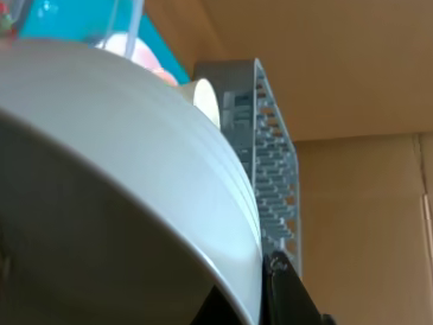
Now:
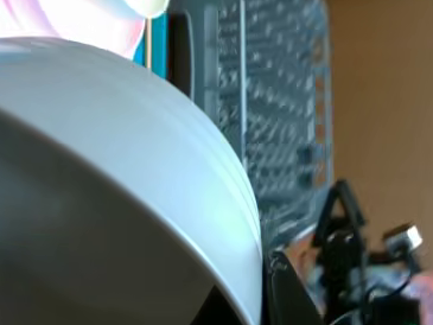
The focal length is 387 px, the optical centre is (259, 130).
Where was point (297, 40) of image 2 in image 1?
[280, 183]
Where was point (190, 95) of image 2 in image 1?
hidden
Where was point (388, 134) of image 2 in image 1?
[351, 277]
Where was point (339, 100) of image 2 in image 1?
[305, 241]
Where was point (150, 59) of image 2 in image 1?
hidden
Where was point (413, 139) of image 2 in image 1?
[375, 283]
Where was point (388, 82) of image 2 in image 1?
[349, 226]
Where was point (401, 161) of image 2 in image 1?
[365, 306]
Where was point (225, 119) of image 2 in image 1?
hidden
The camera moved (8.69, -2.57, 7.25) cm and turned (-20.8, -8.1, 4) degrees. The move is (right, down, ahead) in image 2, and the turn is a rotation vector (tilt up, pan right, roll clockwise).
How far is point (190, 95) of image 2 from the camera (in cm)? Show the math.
Same point in image 1: hidden, so can't triangulate
Depth: about 47.0 cm
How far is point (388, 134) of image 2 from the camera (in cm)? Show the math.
Same point in image 1: (351, 277)
Lens distortion: small
Corrected for the turn = (351, 277) rotated by (20.8, 8.1, -4) degrees = (409, 125)
Disparity in x = 409 - 388 = 21 px
Pixels from centre = 409 - 259 = 150 px
Depth = (focal length * move right - pixels from centre * move ahead) / disparity = (387 * 8.69 - 150 * 7.25) / 21 = (3363.03 - 1087.5) / 21 = 2275.53 / 21 = 108.4 cm
